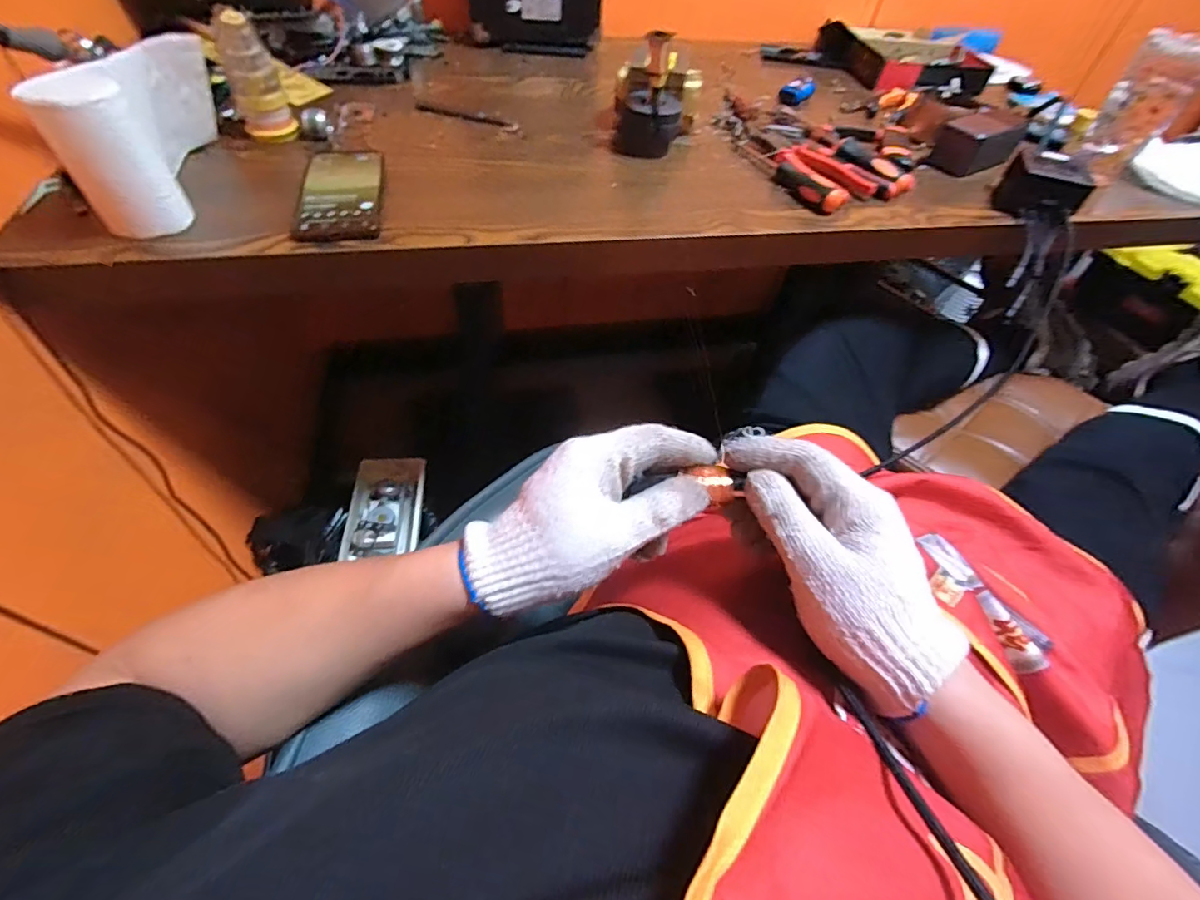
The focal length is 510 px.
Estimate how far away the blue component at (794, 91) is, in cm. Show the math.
Edge pixels: (778, 102), (816, 85)
Real size parallel to the image plane ≈ 6.3 cm
Size in the image = √((816 − 778)² + (102 − 85)²) = 42 px
Depth = focal length × real size / size in the image = 510 × 6.3 / 42 = 76.5 cm
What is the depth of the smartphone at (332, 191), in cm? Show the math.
Edge pixels: (298, 196), (383, 196)
Real size parallel to the image plane ≈ 8.3 cm
Size in the image = 383 − 298 = 85 px
Depth = focal length × real size / size in the image = 510 × 8.3 / 85 = 49.8 cm
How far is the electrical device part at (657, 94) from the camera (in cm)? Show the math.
Edge pixels: (671, 32), (640, 158)
Real size parallel to the image plane ≈ 15.4 cm
Size in the image = √((671 − 640)² + (158 − 32)²) = 130 px
Depth = focal length × real size / size in the image = 510 × 15.4 / 130 = 60.4 cm
